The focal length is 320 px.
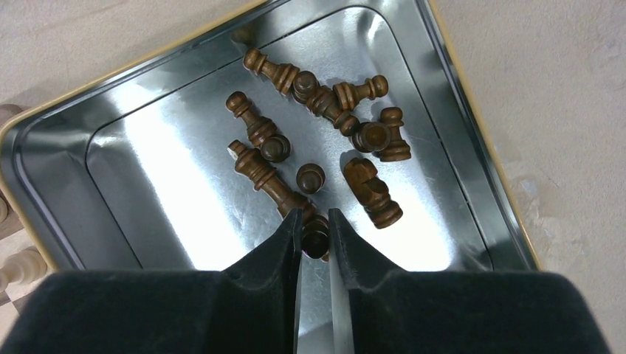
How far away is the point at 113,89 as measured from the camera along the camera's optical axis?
5.34 inches

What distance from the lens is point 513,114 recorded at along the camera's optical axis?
0.591 feet

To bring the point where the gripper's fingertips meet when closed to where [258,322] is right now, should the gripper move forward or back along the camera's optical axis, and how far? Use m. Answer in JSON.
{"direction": "back", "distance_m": 0.097}

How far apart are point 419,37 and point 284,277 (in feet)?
0.401

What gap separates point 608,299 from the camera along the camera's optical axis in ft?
0.634

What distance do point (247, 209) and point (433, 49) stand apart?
12.1 cm

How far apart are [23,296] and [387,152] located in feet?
0.645

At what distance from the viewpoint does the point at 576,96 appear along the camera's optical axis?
180 mm

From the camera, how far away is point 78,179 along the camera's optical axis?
16.0 cm

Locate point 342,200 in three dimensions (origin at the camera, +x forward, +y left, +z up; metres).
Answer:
(0.180, -0.013, -0.010)

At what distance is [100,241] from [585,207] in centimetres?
26.6

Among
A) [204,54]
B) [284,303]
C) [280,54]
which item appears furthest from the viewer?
[280,54]

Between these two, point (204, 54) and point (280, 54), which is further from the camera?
point (280, 54)

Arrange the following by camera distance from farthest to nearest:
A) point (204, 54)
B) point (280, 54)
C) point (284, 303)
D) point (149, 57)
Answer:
point (280, 54)
point (204, 54)
point (149, 57)
point (284, 303)

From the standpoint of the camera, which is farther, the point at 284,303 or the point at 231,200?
the point at 231,200

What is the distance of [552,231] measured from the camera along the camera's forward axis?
18.8 centimetres

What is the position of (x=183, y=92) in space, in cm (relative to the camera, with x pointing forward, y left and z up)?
(17.1, 7.3, 4.8)

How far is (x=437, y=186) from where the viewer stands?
0.180m

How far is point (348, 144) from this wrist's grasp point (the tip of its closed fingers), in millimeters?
48

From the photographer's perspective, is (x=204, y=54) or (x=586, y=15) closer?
(x=204, y=54)

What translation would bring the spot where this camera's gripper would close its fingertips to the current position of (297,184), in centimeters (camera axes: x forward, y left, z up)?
(2.8, 1.0, 1.4)

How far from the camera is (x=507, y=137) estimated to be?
0.182 metres

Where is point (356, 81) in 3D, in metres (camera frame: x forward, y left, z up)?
(0.173, -0.020, 0.054)

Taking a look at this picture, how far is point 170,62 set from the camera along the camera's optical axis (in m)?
0.134

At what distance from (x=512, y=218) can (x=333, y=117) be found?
91 mm

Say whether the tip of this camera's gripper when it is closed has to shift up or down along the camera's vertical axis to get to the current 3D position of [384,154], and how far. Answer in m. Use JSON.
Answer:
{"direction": "up", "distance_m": 0.029}

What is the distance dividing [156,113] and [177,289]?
6.47 inches
